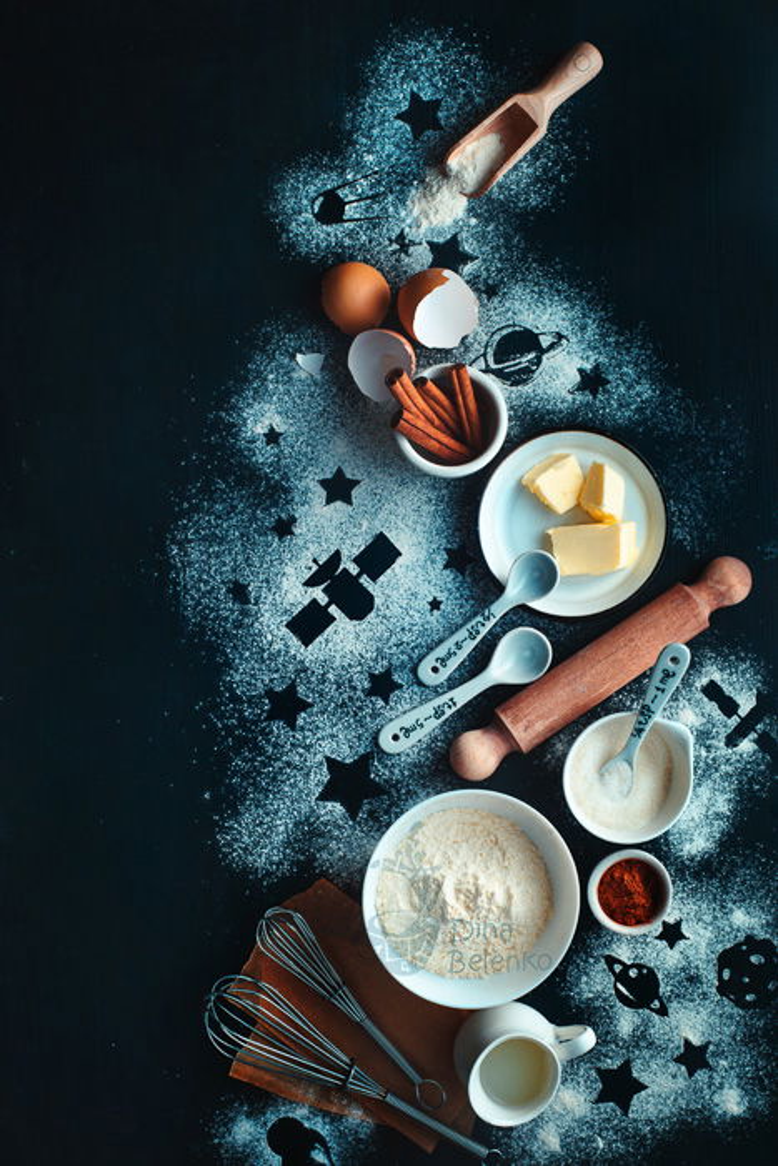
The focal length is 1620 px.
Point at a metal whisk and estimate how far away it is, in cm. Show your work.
Location: (302, 1050)
Edge pixels: (209, 996), (502, 1160)
Apparent size = sqrt((502 - 209)^2 + (1160 - 996)^2) = 336 px
True size ≈ 22.4 cm
Depth = focal length * true size / apparent size = 1620 * 22.4 / 336 = 108.0 cm
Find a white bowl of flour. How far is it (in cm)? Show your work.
Location: (470, 898)
Edge pixels: (418, 995), (523, 802)
Apparent size = sqrt((523 - 418)^2 + (995 - 802)^2) = 220 px
True size ≈ 14.3 cm
Depth = focal length * true size / apparent size = 1620 * 14.3 / 220 = 105.3 cm
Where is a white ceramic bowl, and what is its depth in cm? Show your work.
Location: (543, 945)
Edge pixels: (445, 1003), (520, 802)
Apparent size = sqrt((520 - 445)^2 + (1003 - 802)^2) = 215 px
True size ≈ 14.0 cm
Depth = focal length * true size / apparent size = 1620 * 14.0 / 215 = 105.5 cm
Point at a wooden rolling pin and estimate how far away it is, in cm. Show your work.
Location: (598, 670)
Edge pixels: (455, 770), (745, 567)
Apparent size = sqrt((745 - 455)^2 + (770 - 567)^2) = 354 px
True size ≈ 23.5 cm
Depth = focal length * true size / apparent size = 1620 * 23.5 / 354 = 107.5 cm
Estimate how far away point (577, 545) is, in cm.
106.9
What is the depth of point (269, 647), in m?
1.097
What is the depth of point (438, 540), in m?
1.097
